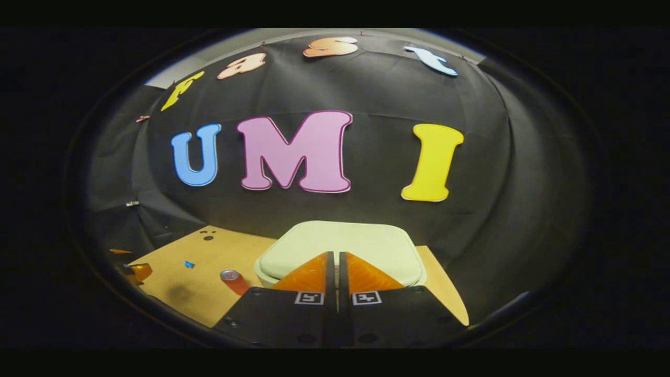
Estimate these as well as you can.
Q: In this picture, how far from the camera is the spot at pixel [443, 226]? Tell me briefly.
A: About 54.0 centimeters from the camera.
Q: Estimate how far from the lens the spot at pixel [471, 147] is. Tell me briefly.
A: 39.1 centimeters or so.
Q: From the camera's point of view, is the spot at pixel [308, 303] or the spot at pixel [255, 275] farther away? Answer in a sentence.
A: The spot at pixel [255, 275] is deeper.
